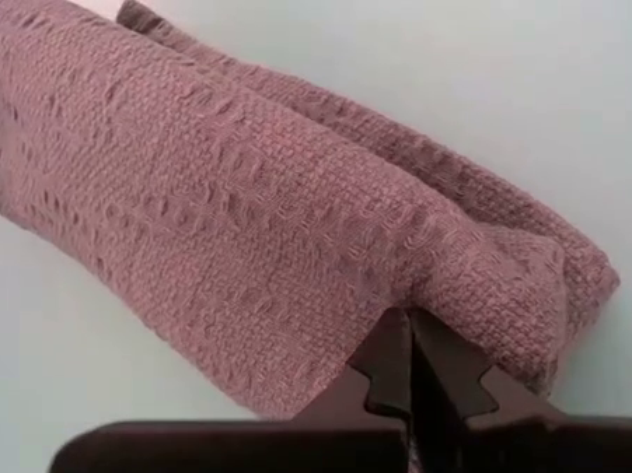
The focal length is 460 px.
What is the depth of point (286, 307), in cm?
12.1
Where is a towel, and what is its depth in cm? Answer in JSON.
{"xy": [269, 216], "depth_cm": 11.6}
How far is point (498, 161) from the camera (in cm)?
14.8
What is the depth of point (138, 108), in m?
0.127
